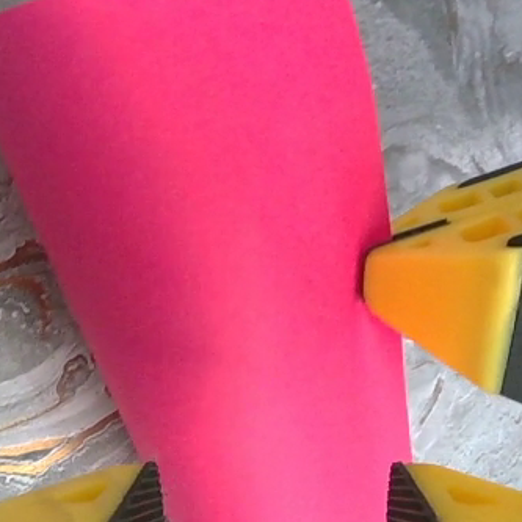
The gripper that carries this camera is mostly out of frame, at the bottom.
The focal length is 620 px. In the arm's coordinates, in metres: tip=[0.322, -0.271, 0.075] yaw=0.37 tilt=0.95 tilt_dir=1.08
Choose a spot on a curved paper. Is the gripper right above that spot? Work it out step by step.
Curved paper: at (213, 235)
Where the gripper would land: (72, 447)
Error right in the image: about 0.009 m
Error up in the image: about 0.044 m
Image right, in the arm's axes = (cos(yaw), sin(yaw)) = (cos(0.37), sin(0.37)) = (0.932, 0.362)
Image up, in the arm's axes = (-sin(yaw), cos(yaw)) = (-0.362, 0.932)
Move = error right * image right + error up * image up = 0.009 * (0.932, 0.362) + 0.044 * (-0.362, 0.932) = (-0.008, 0.044) m
Target = tip + move = (0.322, -0.271) + (-0.008, 0.044) = (0.314, -0.227) m
Distance to move = sqrt((-0.008)^2 + 0.044^2) = 0.045 m
Lined up (within 0.02 m)? 0.045 >= 0.02, so no
